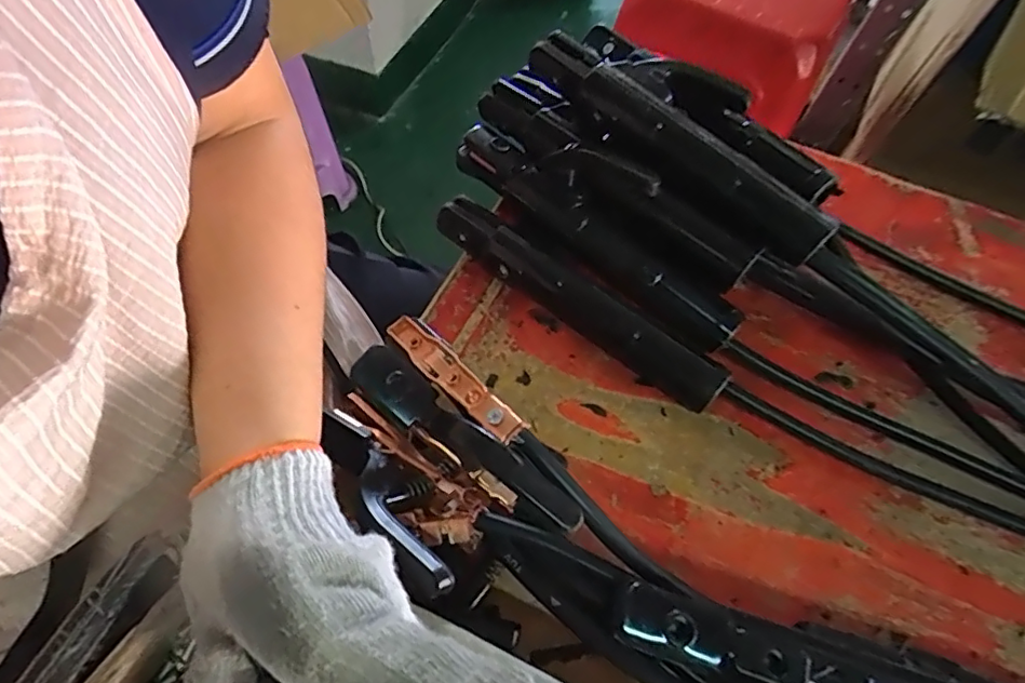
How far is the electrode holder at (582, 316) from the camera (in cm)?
36.0
